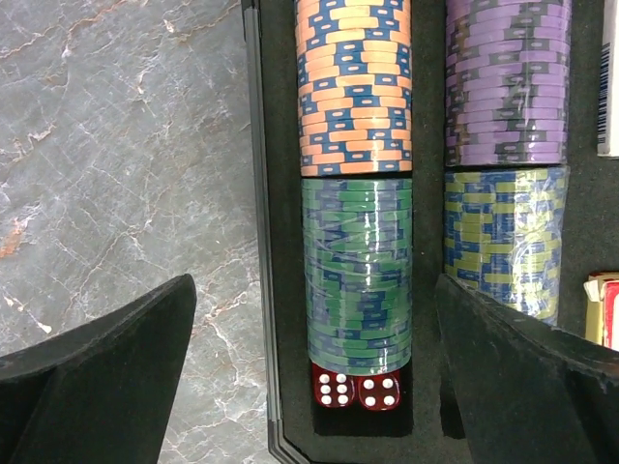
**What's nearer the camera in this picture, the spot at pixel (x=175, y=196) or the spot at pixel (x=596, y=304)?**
The spot at pixel (x=596, y=304) is closer to the camera.

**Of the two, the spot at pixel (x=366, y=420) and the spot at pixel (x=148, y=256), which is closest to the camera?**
The spot at pixel (x=366, y=420), by the look of it.

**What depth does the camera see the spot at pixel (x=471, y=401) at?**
Its depth is about 11.4 cm.

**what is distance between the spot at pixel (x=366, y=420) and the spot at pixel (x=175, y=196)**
14.0 cm

